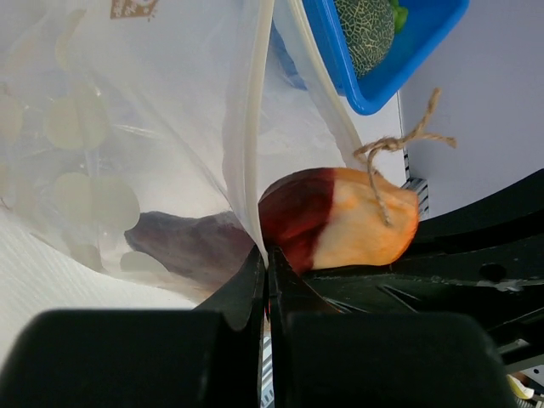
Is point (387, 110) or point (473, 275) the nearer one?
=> point (473, 275)
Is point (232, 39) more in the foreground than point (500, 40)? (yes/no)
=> yes
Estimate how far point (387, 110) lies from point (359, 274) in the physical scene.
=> 541 millimetres
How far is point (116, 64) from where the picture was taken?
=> 311 millimetres
